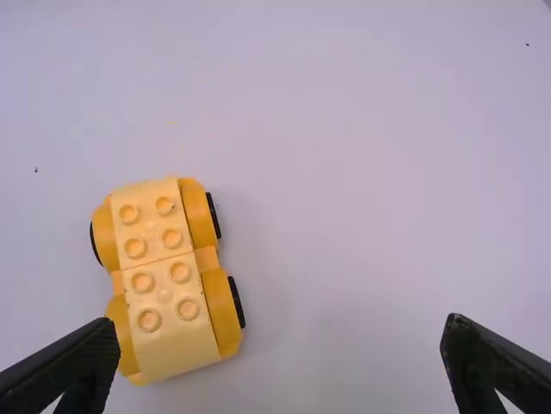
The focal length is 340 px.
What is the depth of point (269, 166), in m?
0.216
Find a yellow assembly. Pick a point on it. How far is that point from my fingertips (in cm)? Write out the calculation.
Where the fingertips would meet: pixel (279, 334), depth ≈ 9.5 cm
Yellow assembly: pixel (175, 310), depth ≈ 13.9 cm
Forward = object depth − fingertip depth = 13.9 − 9.5 = 4.4 cm
Right of the fingertips ≈ -4.3 cm
Down from the fingertips ≈ 0.6 cm
Distance = √(forward² + right² + down²) = √(4.4² + (-4.3)² + 0.6²) = 6.2 cm
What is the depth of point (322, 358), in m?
0.177
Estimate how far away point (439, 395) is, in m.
0.176
